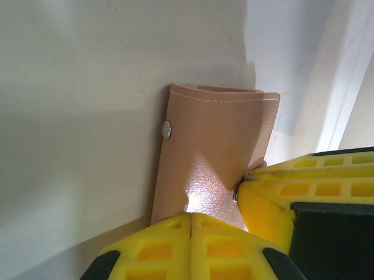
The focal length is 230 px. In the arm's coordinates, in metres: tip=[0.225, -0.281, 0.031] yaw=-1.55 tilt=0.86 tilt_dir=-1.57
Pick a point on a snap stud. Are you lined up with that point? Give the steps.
Snap stud: at (167, 130)
Going straight down, the gripper lands at: (165, 208)
Offset right in the picture ≈ -0.001 m
Offset up in the picture ≈ 0.041 m
Picture right, in the arm's axes = (cos(yaw), sin(yaw)) = (cos(-1.55), sin(-1.55)) = (0.021, -1.000)
Picture up, in the arm's axes = (-sin(yaw), cos(yaw)) = (1.000, 0.021)
Move = offset right * picture right + offset up * picture up = -0.001 * (0.021, -1.000) + 0.041 * (1.000, 0.021) = (0.041, 0.002) m
Goal = tip + move = (0.225, -0.281) + (0.041, 0.002) = (0.266, -0.279) m
Distance to move = sqrt(0.041^2 + 0.002^2) = 0.041 m
Lined up (within 0.02 m)? 0.041 >= 0.02, so no
